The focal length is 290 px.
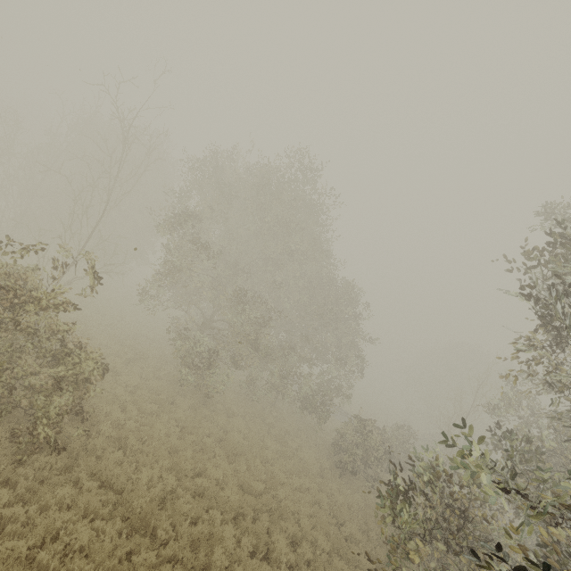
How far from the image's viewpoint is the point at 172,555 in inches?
292

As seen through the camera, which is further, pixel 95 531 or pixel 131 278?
pixel 131 278

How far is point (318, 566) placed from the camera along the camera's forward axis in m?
9.06

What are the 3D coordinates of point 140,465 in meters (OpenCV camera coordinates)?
(-4.76, 5.91, 9.38)

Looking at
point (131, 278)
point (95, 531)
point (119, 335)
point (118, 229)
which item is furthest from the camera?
point (131, 278)

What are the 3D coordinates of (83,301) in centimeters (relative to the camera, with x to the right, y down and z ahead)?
(-1466, 113, 2072)

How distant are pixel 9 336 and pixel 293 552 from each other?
10.6 metres

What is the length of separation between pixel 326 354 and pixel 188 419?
39.6ft

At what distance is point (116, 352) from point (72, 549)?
10.7 meters

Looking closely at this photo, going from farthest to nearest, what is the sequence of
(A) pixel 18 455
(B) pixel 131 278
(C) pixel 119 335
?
1. (B) pixel 131 278
2. (C) pixel 119 335
3. (A) pixel 18 455

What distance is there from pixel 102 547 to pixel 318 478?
11.0m

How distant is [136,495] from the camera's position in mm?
7875

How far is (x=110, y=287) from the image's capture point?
29.7 m

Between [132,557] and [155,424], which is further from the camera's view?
[155,424]

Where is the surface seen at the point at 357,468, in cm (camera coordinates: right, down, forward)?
(462, 1179, 1836)

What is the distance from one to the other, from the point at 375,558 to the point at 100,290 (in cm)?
2842

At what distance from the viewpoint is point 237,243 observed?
66.6ft

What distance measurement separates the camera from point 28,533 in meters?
5.62

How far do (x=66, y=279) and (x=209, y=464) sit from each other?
21.7m

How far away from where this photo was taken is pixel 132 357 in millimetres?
16703

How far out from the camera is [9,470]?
705 cm

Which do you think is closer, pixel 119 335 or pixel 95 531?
pixel 95 531

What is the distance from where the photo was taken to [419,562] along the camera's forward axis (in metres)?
7.41
